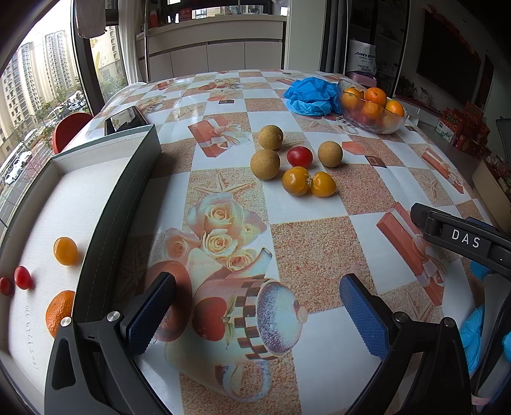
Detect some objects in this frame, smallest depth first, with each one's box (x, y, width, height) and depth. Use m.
1. yellow cherry tomato: [281, 166, 30, 30]; 0.142 m
2. yellow cherry tomato: [311, 171, 25, 26]; 0.145 m
3. red cherry tomato: [287, 146, 26, 23]; 0.166 m
4. orange fruit: [362, 102, 22, 18]; 0.205 m
5. clear glass bowl: [337, 80, 71, 54]; 0.215 m
6. orange fruit: [385, 100, 19, 17]; 0.215 m
7. orange fruit: [341, 92, 20, 19]; 0.223 m
8. orange fruit: [364, 87, 23, 20]; 0.227 m
9. blue plastic glove: [284, 77, 58, 39]; 0.250 m
10. black smartphone: [105, 106, 44, 29]; 0.259 m

